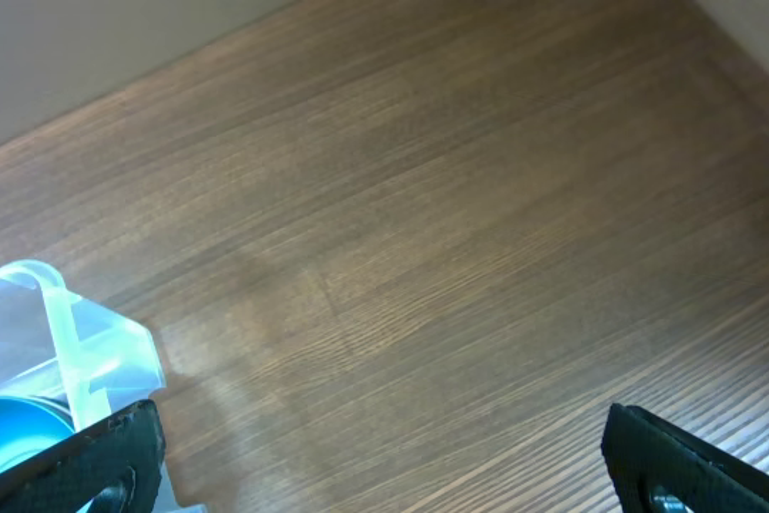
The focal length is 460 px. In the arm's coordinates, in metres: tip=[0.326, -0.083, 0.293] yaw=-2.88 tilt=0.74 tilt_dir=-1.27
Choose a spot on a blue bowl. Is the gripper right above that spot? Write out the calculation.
Blue bowl: pixel (2, 429)
Going straight down, the gripper lands at: (407, 408)
Gap right in the picture ≈ -0.310 m
Gap up in the picture ≈ -0.020 m
Picture right, in the arm's axes = (cos(yaw), sin(yaw)) = (cos(-2.88), sin(-2.88)) = (-0.966, -0.259)
Picture up, in the arm's axes = (-sin(yaw), cos(yaw)) = (0.259, -0.966)
Move = gap right · picture right + gap up · picture up = -0.310 · (-0.966, -0.259) + (-0.020) · (0.259, -0.966) = (0.294, 0.100) m
Target = tip + move = (0.326, -0.083) + (0.294, 0.100) = (0.620, 0.017) m
Distance to move = √(0.294² + 0.100²) = 0.311 m
Lined up (within 0.02 m)? 0.311 ≥ 0.02, so no
